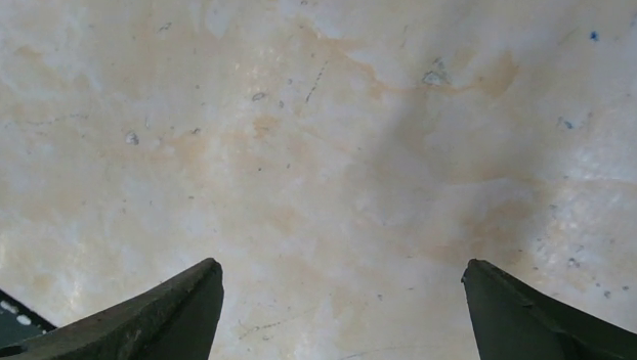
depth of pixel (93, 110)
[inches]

About 10.5 inches.

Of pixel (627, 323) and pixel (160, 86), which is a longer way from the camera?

Pixel (160, 86).

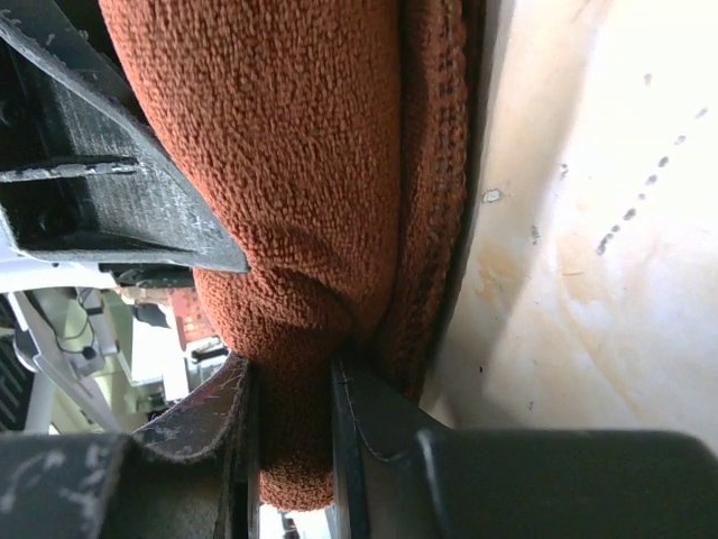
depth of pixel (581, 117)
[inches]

About 2.5 inches.

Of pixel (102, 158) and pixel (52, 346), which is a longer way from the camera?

Pixel (52, 346).

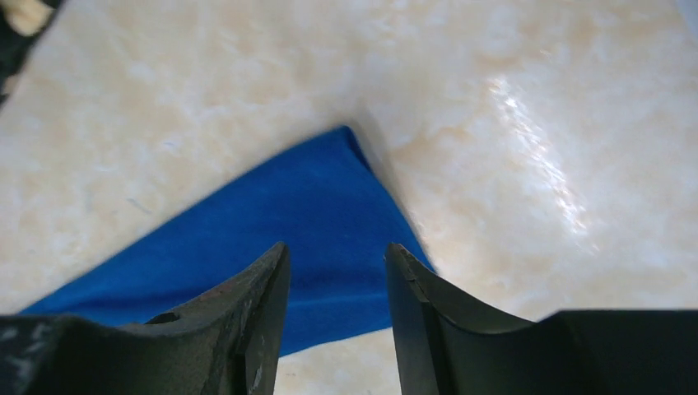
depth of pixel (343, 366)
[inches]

About 11.3 inches.

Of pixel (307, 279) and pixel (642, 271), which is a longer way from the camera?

Pixel (307, 279).

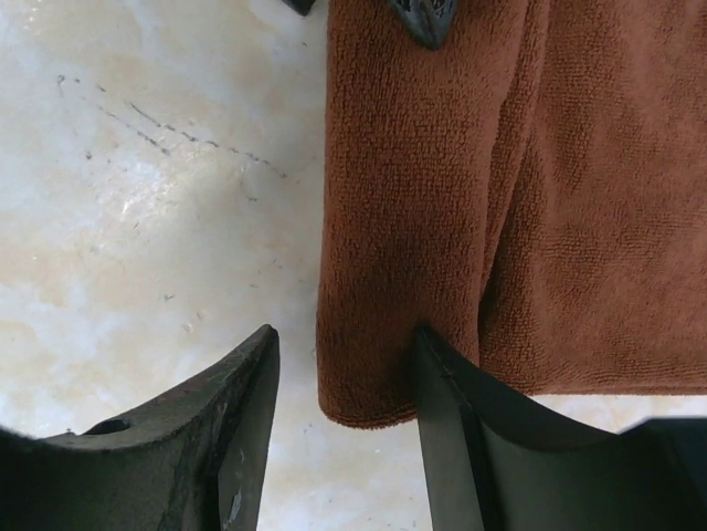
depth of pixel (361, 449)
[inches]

About 7.2 inches.

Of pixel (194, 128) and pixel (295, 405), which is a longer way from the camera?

Pixel (295, 405).

